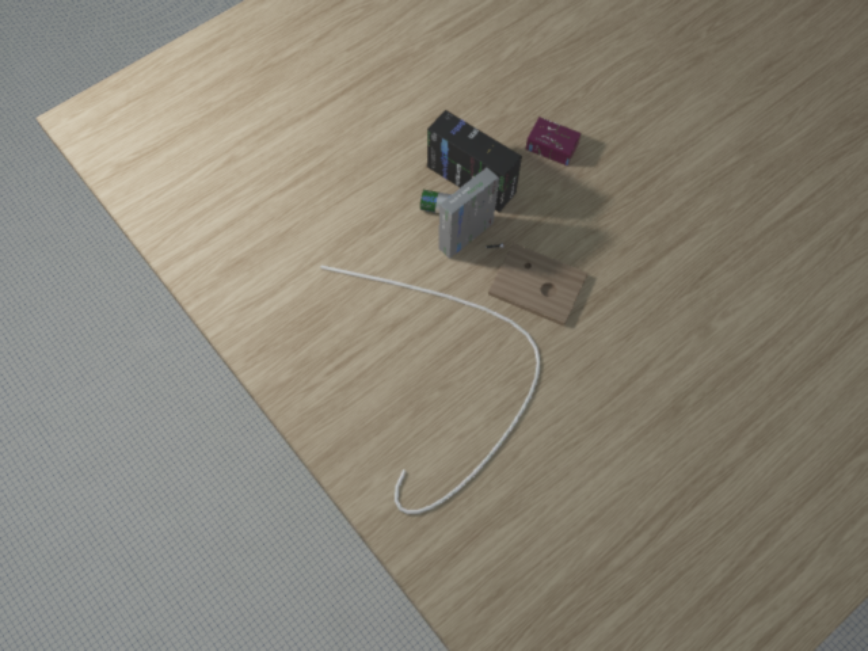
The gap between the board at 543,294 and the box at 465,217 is 4 cm.
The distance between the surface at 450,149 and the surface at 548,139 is 14 cm.
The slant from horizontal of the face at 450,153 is 90 degrees.
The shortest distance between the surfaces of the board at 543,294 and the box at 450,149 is 5 cm.
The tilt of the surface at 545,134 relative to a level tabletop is 0 degrees.
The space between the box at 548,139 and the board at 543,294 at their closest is 14 cm.
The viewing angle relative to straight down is 26 degrees.
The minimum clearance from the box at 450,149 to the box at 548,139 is 6 cm.
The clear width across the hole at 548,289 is 2 cm.
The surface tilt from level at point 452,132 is 0 degrees.
